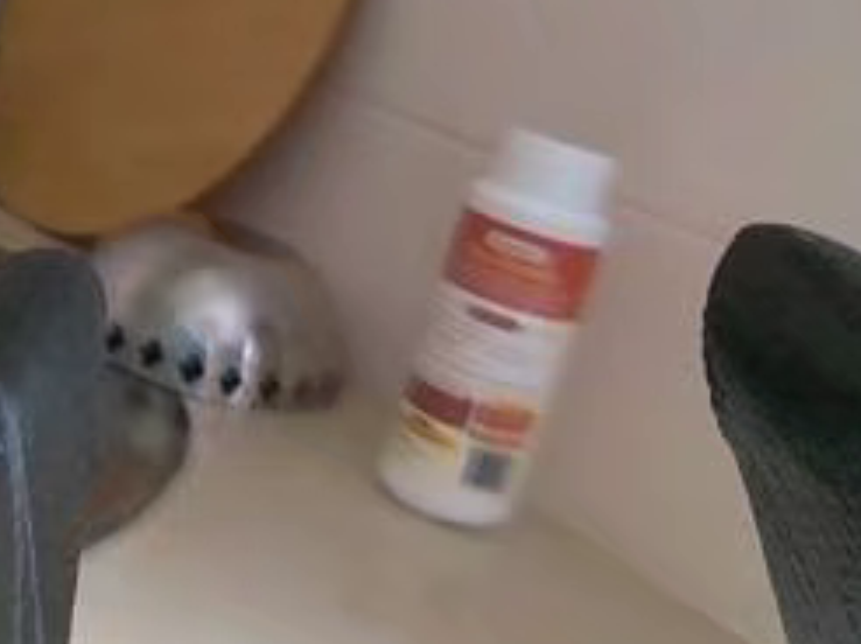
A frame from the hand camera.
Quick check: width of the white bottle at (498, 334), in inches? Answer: 1.9 in.
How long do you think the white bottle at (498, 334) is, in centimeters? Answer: 13.2 cm.
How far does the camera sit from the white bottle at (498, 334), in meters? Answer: 0.467 m.
